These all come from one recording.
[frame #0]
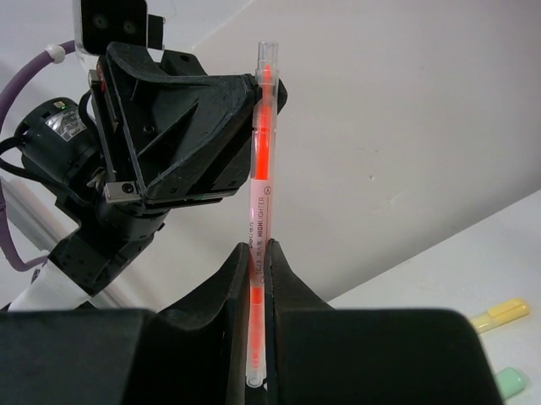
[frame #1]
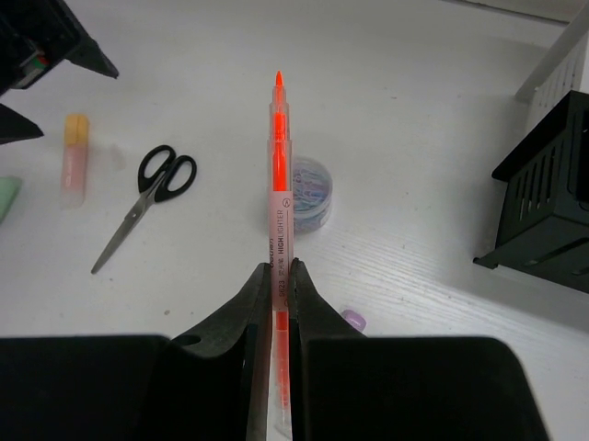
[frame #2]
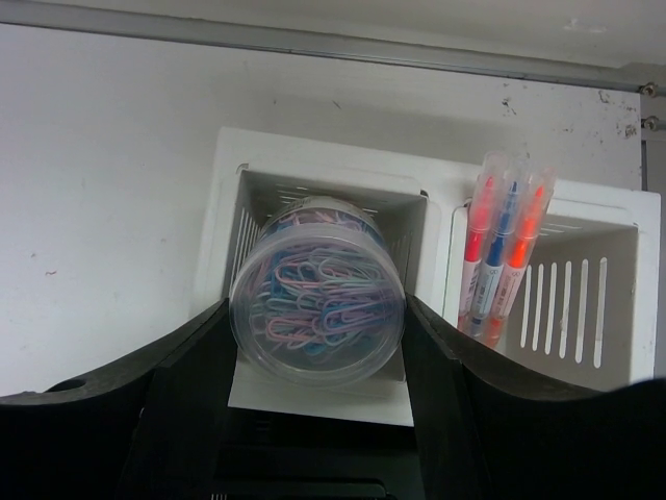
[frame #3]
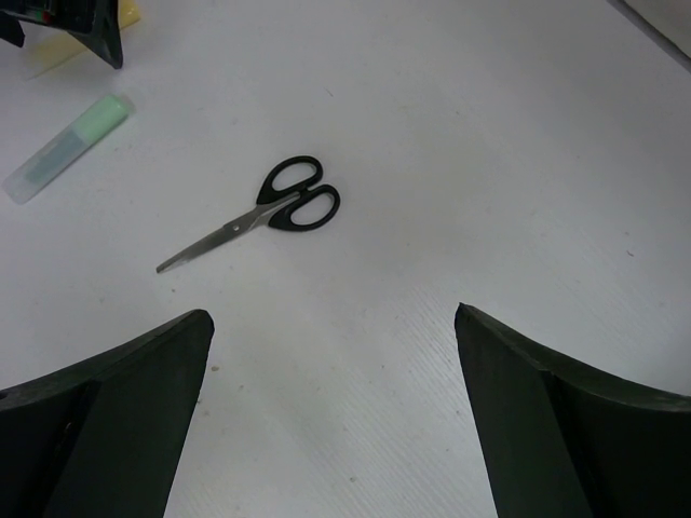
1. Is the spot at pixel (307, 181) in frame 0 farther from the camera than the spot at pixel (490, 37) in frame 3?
yes
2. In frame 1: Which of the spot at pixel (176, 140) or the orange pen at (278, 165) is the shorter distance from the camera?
the orange pen at (278, 165)
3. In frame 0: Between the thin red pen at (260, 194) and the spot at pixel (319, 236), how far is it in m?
0.564 m
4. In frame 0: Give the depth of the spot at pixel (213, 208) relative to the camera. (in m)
0.670 m
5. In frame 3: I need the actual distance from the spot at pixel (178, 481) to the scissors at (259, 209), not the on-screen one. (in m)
0.211 m
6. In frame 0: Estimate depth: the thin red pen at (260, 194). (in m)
0.134 m
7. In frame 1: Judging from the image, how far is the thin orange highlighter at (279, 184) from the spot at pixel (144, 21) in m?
0.478 m
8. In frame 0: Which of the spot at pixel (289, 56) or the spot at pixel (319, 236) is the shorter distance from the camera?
the spot at pixel (289, 56)
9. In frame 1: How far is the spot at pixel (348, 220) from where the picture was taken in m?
0.375 m
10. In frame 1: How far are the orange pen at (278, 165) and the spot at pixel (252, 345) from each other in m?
0.081 m
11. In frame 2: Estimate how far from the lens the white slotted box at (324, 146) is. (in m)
0.166 m
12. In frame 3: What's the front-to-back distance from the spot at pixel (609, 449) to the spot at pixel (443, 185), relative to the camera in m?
0.296 m
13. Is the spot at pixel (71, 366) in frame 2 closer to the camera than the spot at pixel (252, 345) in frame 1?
no
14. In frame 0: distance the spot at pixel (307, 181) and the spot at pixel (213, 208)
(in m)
0.194 m
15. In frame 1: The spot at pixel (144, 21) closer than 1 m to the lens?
yes
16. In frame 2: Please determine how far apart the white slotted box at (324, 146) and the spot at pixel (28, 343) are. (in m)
0.243 m
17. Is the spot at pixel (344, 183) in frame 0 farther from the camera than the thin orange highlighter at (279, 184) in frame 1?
yes
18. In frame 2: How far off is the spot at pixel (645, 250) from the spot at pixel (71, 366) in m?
0.328 m
